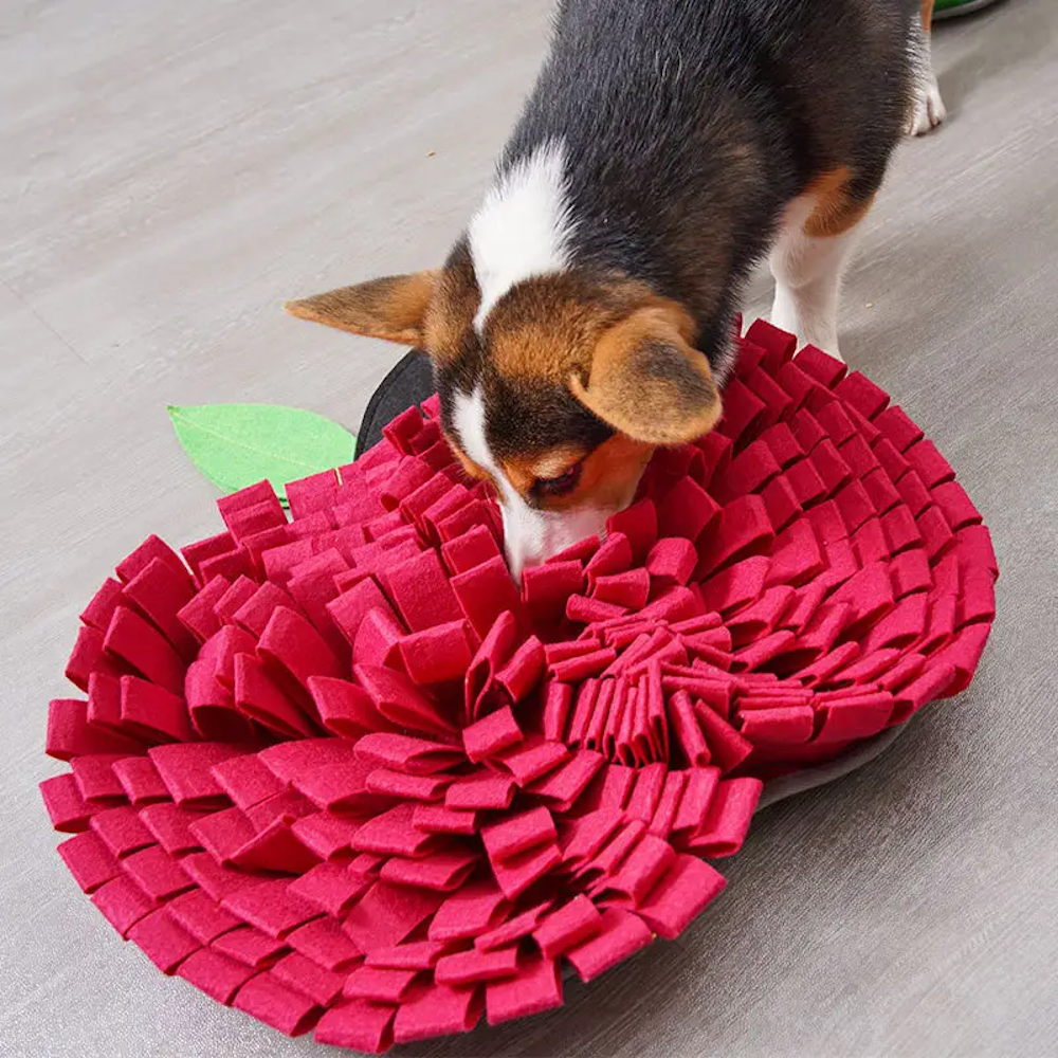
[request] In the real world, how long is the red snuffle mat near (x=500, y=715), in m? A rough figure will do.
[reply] ~0.47m
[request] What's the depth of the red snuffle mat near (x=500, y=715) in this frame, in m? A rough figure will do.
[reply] ~0.96m
